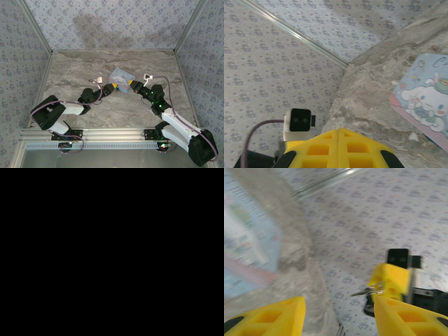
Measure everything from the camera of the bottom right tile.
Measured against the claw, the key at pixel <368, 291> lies right.
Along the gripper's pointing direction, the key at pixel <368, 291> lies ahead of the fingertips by 3.1 inches.
